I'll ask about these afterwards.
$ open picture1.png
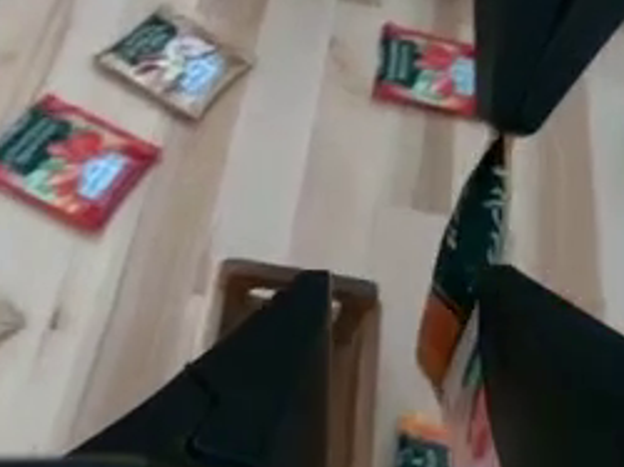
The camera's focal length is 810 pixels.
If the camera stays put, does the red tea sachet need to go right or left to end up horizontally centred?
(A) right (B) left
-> A
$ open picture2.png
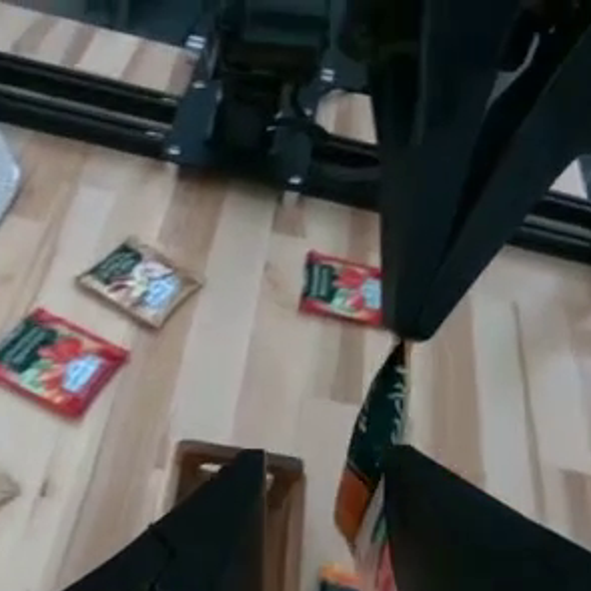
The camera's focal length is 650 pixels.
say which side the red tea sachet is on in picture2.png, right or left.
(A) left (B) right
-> A
